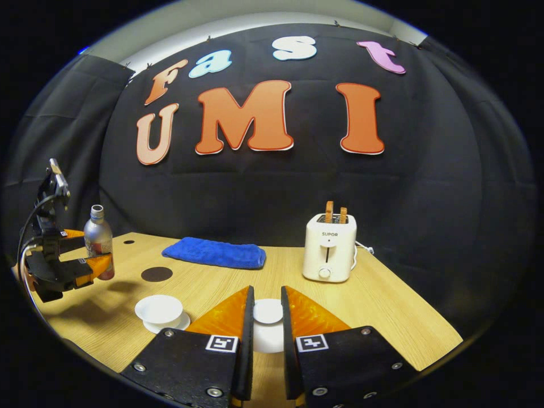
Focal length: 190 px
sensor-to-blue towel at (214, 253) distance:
63 cm
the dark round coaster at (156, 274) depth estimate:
45 cm
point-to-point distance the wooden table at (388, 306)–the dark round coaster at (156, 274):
66 cm
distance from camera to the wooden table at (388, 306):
29 cm
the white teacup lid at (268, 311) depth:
11 cm
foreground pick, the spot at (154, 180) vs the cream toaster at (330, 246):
The cream toaster at (330, 246)
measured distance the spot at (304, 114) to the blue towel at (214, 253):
68 cm
